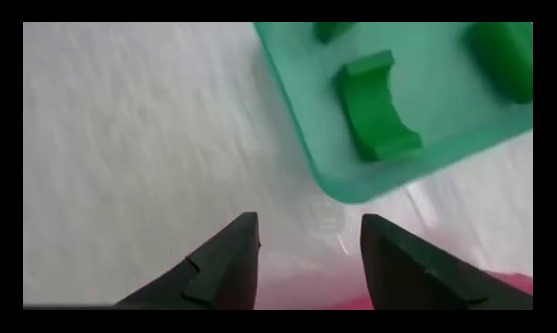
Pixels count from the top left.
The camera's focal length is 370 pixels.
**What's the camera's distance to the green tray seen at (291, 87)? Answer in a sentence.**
Along the camera's viewing axis, the green tray seen at (291, 87) is 0.247m out.

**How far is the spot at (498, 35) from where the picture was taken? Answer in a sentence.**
The camera sees the spot at (498, 35) at a depth of 0.226m.

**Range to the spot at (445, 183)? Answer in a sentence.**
The range from the camera to the spot at (445, 183) is 0.249m.

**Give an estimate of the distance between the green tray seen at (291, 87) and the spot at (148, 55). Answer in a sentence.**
Going straight from the green tray seen at (291, 87) to the spot at (148, 55) covers 0.099m.

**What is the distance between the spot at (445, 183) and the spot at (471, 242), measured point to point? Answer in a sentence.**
Going straight from the spot at (445, 183) to the spot at (471, 242) covers 0.044m.

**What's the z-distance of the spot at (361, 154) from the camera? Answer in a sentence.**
The picture puts the spot at (361, 154) at a depth of 0.241m.

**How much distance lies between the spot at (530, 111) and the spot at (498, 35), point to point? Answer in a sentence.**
Taking depth into account, the spot at (530, 111) and the spot at (498, 35) are 0.061m apart.

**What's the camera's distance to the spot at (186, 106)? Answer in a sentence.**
Looking through the camera, the spot at (186, 106) is about 0.246m away.

